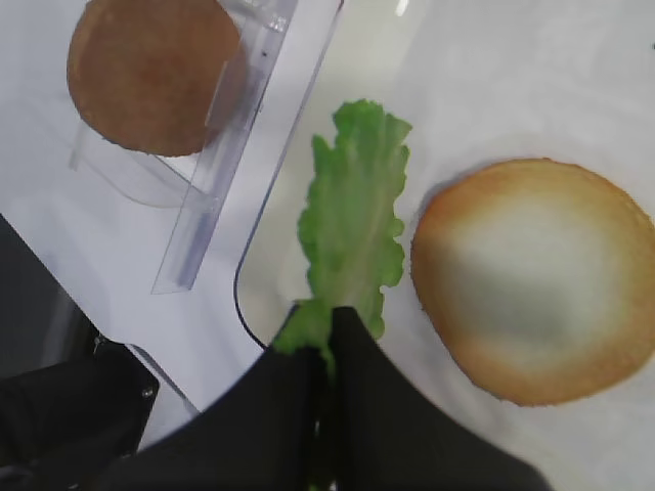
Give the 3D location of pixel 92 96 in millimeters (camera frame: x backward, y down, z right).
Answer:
(-248, -66, -117)

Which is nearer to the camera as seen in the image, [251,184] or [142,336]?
[251,184]

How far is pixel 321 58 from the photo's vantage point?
10.67 inches

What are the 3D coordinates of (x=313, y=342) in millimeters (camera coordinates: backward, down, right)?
(-99, 22, -3)

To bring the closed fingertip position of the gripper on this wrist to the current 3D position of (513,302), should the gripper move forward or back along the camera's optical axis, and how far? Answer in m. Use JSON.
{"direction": "forward", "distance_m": 0.076}

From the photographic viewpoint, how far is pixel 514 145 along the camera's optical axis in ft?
0.700

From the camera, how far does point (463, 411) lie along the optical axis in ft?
0.764

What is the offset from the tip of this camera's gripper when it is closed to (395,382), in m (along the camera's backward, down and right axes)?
(0.039, 0.000, 0.011)

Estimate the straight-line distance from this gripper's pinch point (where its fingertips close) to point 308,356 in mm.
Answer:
30

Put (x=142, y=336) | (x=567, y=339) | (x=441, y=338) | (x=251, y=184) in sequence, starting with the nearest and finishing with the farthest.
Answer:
(x=567, y=339) → (x=441, y=338) → (x=251, y=184) → (x=142, y=336)

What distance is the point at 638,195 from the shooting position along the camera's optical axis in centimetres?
18.9

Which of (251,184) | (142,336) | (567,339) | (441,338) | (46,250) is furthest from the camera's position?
(46,250)

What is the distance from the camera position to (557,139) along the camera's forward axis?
0.204m

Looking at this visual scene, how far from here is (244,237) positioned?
0.316 meters

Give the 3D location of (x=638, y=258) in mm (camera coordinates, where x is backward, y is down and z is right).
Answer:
(-176, 10, 108)

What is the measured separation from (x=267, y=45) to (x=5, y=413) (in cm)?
29.5

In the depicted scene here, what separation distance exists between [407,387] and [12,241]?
60.4 cm

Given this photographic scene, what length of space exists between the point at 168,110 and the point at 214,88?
31mm

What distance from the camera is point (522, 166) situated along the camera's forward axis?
7.80 inches

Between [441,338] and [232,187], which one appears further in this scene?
[232,187]

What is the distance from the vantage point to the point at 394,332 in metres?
0.252

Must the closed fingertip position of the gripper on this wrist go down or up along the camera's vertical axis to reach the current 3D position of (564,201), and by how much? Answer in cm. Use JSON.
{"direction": "up", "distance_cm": 3.6}

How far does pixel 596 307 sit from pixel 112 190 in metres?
0.351

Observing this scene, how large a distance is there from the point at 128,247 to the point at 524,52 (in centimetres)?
31.1

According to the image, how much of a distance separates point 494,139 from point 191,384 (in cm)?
26.0

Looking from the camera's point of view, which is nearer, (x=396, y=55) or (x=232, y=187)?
(x=396, y=55)

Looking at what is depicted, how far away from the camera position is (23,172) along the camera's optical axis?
0.486m
